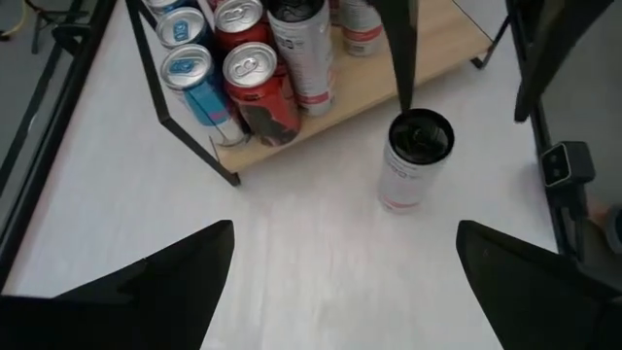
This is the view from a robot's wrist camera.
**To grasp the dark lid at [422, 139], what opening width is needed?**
5.4 cm

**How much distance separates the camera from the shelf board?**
43.3 cm

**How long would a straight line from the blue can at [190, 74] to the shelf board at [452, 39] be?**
35.0 cm

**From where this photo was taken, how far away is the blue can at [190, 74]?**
29.7 cm

